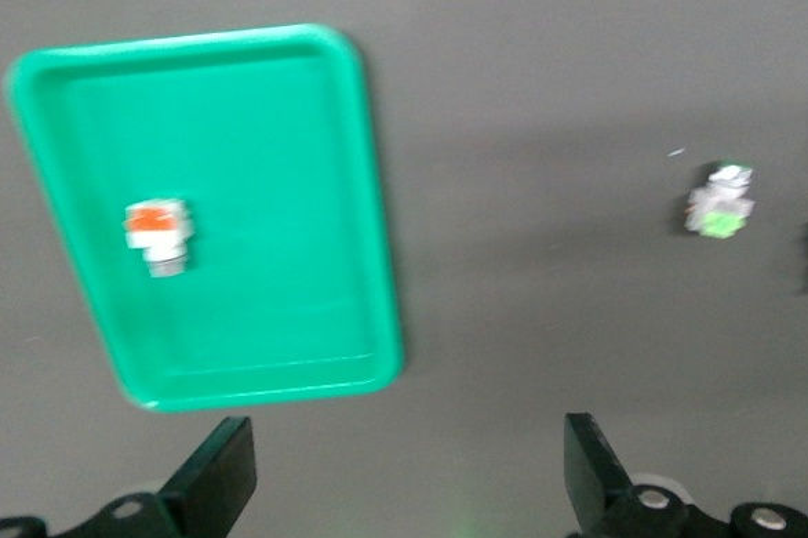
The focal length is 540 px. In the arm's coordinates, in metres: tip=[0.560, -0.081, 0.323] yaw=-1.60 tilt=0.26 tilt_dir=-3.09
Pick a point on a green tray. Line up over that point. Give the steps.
Green tray: pixel (240, 124)
Going straight down, the gripper lands at: (423, 192)
Offset right in the picture ~ -0.150 m
Offset up in the picture ~ 0.064 m
Picture right, in the arm's axes = (cos(yaw), sin(yaw)) = (cos(-1.60), sin(-1.60)) = (-0.029, -1.000)
Picture up, in the arm's axes = (-sin(yaw), cos(yaw)) = (1.000, -0.029)
Move = offset right * picture right + offset up * picture up = -0.150 * (-0.029, -1.000) + 0.064 * (1.000, -0.029) = (0.068, 0.148) m
New position = tip + move = (0.560, -0.081) + (0.068, 0.148) = (0.628, 0.067) m
Length of the move = sqrt(0.068**2 + 0.148**2) = 0.163 m
Lined up before moving (within 0.02 m)? 0.163 >= 0.02, so no
